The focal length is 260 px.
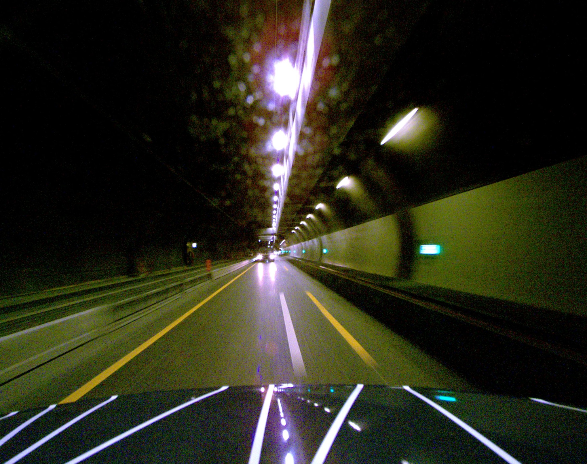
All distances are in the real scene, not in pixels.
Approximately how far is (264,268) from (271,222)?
3216 centimetres

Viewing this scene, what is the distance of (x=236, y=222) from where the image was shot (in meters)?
47.0

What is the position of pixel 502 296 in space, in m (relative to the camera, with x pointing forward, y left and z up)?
(6.92, -5.20, -1.63)

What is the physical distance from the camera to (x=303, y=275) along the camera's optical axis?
18102mm

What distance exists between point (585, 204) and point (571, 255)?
1004mm

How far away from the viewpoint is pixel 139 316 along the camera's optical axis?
6.13 metres

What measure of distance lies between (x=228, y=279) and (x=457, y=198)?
40.0 feet

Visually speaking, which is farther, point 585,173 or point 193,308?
point 193,308

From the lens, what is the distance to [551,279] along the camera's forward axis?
5935 millimetres

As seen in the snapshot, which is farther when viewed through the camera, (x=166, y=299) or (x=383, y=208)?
(x=383, y=208)

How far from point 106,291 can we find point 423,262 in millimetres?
13991

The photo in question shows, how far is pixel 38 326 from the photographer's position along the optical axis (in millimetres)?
5913

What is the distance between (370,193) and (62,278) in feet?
53.2

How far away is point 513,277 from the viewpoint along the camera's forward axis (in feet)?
22.3

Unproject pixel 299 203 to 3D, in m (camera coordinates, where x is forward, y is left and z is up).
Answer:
(21.00, -0.42, 2.17)

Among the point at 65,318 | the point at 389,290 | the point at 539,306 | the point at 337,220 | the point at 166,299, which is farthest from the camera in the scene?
the point at 337,220

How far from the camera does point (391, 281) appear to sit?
1256cm

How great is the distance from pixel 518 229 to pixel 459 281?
2.35 m

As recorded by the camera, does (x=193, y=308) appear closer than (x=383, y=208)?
Yes

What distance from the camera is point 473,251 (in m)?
8.17

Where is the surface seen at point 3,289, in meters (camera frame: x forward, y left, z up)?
(9.35, 11.56, -2.27)

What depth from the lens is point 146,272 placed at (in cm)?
1850

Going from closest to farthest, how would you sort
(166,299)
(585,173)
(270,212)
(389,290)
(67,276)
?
(585,173), (166,299), (389,290), (67,276), (270,212)
